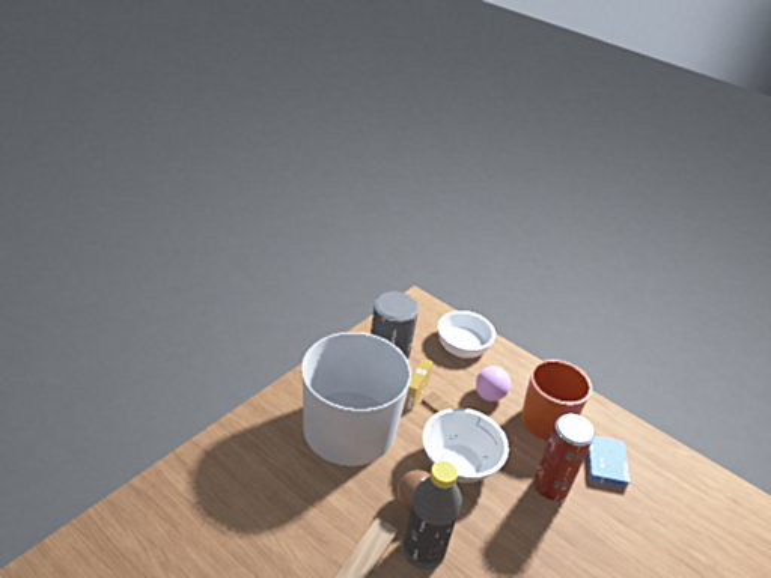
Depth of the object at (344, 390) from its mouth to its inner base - 12 cm
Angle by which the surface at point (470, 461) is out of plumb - 89°
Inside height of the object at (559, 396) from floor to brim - 9 cm
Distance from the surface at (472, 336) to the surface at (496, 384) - 16 cm
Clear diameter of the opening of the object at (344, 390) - 15 cm
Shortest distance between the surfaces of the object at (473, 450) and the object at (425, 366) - 6 cm
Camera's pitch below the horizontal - 38°
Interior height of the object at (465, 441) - 5 cm
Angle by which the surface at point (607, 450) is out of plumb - 90°
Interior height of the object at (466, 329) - 3 cm
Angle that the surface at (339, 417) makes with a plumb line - 3°
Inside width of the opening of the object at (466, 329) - 9 cm
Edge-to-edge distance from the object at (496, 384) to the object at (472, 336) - 5 cm
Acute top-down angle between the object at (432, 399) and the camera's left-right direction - 44°
